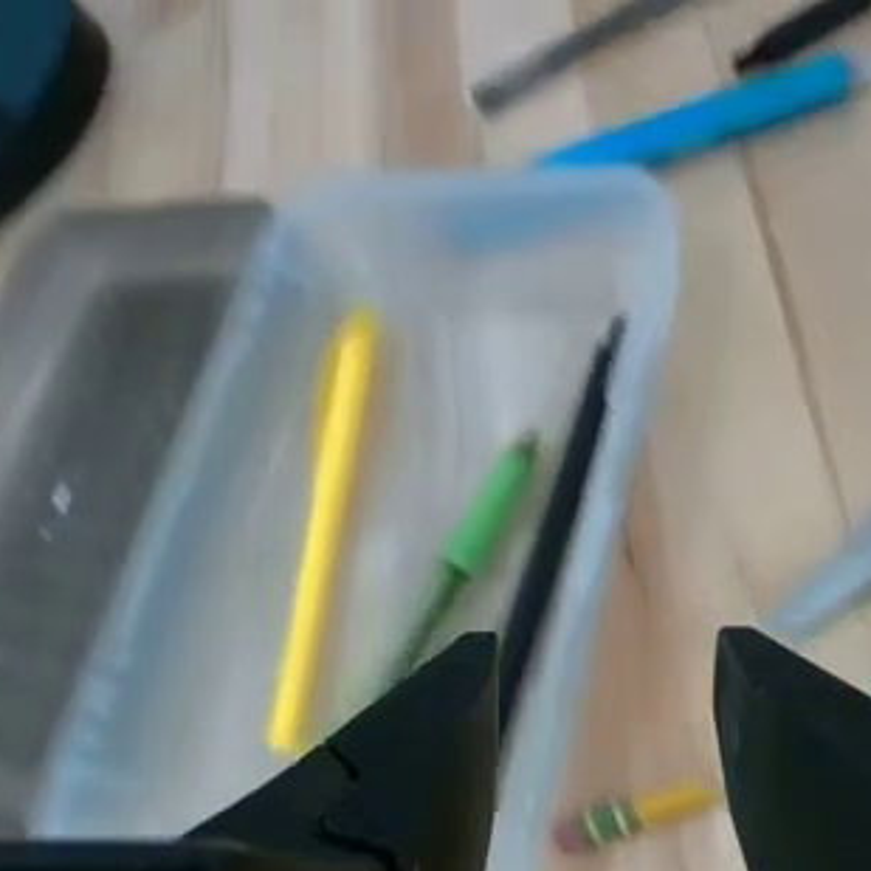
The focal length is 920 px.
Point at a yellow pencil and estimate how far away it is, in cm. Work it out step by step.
Location: (356, 339)
Edges: (287, 752), (359, 312)
Apparent size = sqrt((359 - 287)^2 + (752 - 312)^2) = 446 px
Real size ≈ 13.8 cm
Distance = focal length * real size / apparent size = 920 * 13.8 / 446 = 28.5 cm
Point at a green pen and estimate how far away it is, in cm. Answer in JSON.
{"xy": [480, 531], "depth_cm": 24.9}
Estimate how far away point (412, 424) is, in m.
0.28
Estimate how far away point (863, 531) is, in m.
0.22
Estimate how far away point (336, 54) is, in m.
0.38
